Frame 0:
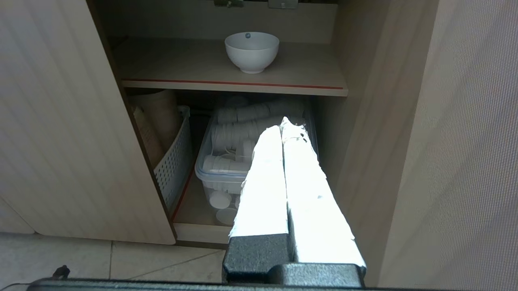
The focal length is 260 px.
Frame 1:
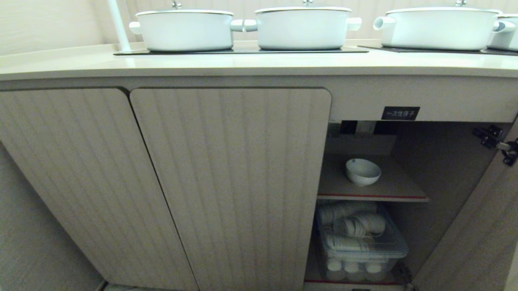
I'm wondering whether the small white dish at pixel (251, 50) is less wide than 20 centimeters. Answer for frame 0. Yes
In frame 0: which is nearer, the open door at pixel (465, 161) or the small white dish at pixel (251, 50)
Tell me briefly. Looks like the open door.
